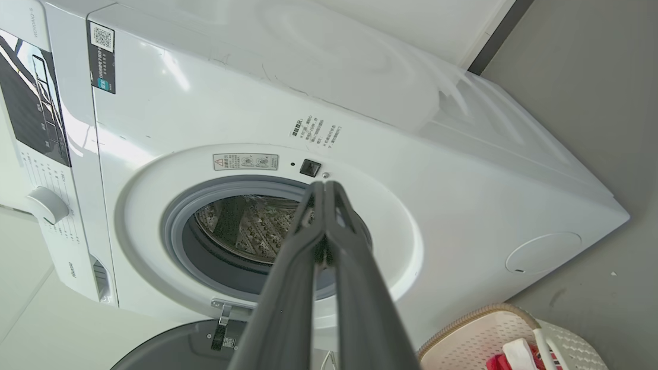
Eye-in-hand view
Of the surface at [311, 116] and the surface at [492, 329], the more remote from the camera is the surface at [492, 329].
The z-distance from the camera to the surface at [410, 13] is 75.7 centimetres.
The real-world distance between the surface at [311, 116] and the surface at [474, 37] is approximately 73.1 centimetres.
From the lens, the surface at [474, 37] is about 79.3 centimetres away.
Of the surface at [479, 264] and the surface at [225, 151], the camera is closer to the surface at [225, 151].
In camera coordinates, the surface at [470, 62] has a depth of 83.1 centimetres.
